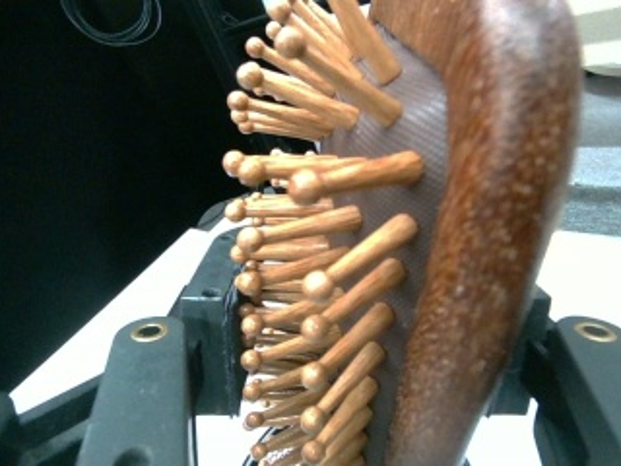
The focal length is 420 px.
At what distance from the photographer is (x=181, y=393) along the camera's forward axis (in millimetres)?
61

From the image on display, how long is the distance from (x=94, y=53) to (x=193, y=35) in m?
0.284

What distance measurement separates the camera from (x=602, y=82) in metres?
1.576

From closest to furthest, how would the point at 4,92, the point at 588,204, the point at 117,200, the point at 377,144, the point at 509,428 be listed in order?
the point at 377,144 < the point at 509,428 < the point at 4,92 < the point at 588,204 < the point at 117,200

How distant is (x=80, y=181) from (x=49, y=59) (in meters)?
0.329

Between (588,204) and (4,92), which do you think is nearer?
(4,92)

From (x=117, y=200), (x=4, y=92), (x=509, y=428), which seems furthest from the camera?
(x=117, y=200)

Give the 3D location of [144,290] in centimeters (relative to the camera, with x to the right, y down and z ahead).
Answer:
(-18.7, 6.4, 47.3)

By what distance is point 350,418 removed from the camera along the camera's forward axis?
0.081 meters

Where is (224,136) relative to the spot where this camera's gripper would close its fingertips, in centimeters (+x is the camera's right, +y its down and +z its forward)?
(-30.7, -33.9, 134.7)

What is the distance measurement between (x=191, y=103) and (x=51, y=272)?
0.669 metres

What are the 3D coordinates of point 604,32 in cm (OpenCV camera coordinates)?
(70.9, -48.4, 101.2)

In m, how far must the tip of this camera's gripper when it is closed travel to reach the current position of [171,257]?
0.435

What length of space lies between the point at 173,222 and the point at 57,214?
1.247 feet

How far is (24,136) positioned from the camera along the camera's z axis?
107.4 cm

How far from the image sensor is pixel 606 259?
1.000ft

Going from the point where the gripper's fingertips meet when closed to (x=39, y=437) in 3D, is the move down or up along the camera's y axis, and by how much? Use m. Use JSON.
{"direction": "down", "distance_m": 0.025}

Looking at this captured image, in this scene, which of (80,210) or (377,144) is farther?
(80,210)

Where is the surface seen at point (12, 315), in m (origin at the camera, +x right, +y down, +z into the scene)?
(-0.791, 0.219, 1.107)

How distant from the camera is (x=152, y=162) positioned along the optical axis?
1.371 metres

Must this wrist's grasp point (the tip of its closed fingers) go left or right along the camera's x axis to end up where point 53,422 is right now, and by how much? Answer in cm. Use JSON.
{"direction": "left", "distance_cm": 4.9}

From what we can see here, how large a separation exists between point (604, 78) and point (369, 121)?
6.437ft

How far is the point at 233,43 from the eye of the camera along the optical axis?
4.123 feet

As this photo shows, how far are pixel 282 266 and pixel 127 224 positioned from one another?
4.518 feet

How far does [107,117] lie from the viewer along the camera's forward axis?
1238 millimetres

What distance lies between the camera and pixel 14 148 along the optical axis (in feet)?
3.476

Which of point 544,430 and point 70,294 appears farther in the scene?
point 70,294
